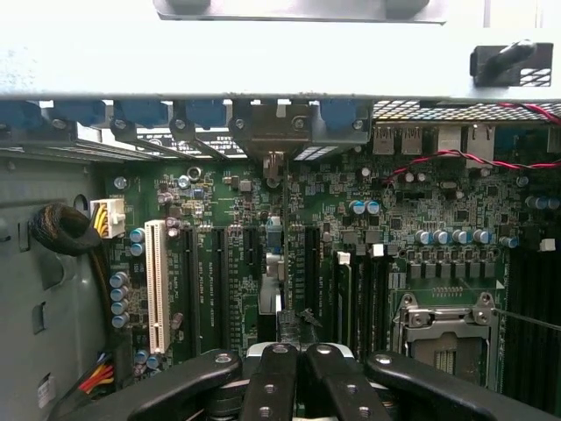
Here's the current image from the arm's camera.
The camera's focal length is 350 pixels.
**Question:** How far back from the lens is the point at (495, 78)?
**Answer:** I'd say 8.0 centimetres.

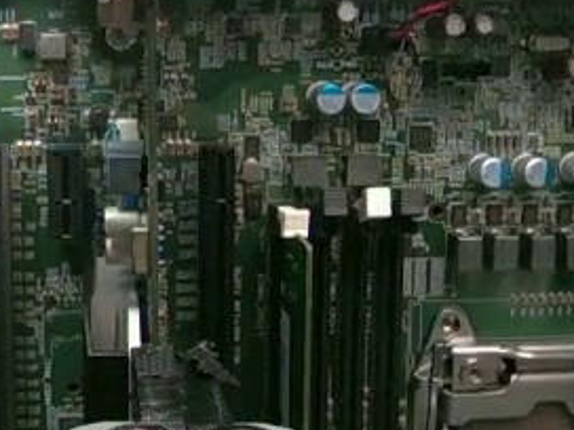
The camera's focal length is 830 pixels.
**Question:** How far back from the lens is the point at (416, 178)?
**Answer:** I'd say 24.2 centimetres.

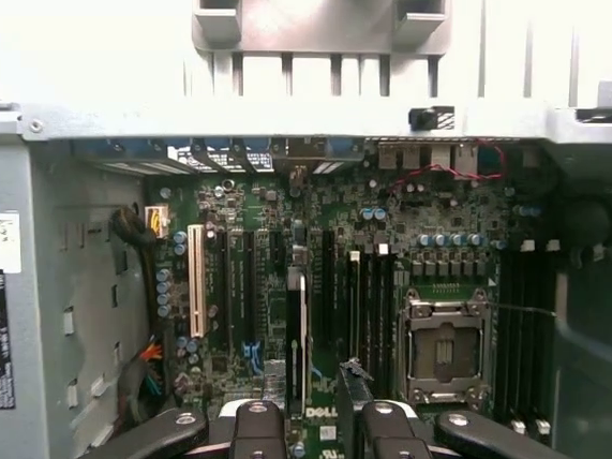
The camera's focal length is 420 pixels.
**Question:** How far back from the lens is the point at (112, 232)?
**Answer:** I'd say 26.5 centimetres.

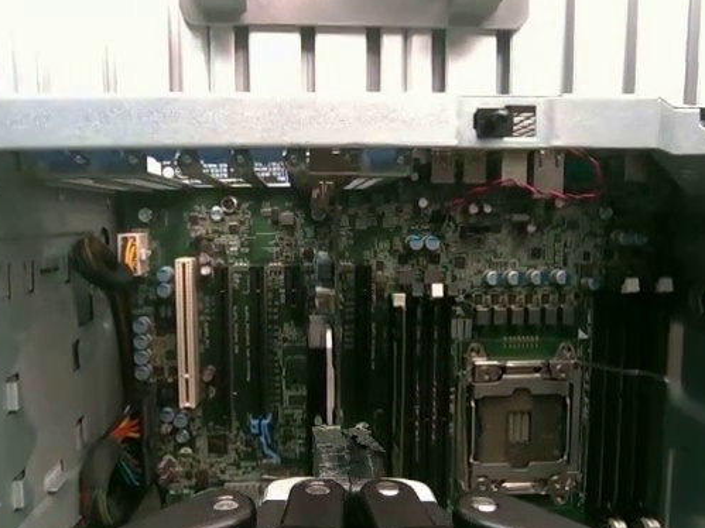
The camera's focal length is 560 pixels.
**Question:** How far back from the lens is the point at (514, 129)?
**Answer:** I'd say 17.9 centimetres.

